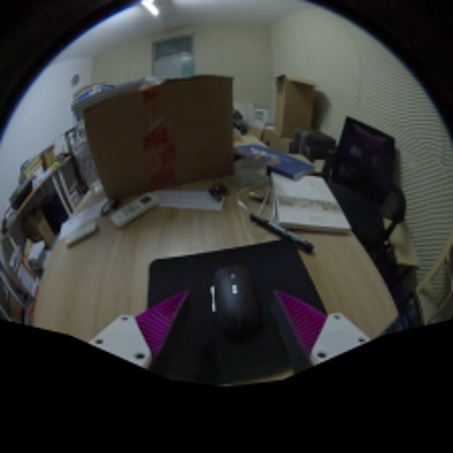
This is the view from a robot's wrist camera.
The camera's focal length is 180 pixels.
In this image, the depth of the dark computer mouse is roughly 18.9 cm.
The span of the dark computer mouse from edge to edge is 4.9 cm.
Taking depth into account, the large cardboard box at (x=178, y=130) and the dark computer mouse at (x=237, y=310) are 41.9 cm apart.
